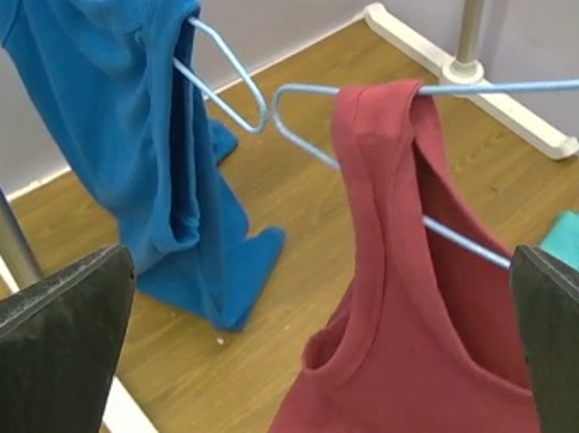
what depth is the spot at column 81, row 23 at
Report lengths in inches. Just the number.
18.8

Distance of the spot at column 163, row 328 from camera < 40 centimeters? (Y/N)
N

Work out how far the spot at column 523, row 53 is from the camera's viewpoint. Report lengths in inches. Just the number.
33.4

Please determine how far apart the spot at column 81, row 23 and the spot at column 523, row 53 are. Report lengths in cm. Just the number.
59.1

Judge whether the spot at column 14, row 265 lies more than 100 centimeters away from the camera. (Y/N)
N

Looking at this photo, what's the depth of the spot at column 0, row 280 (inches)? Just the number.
28.2

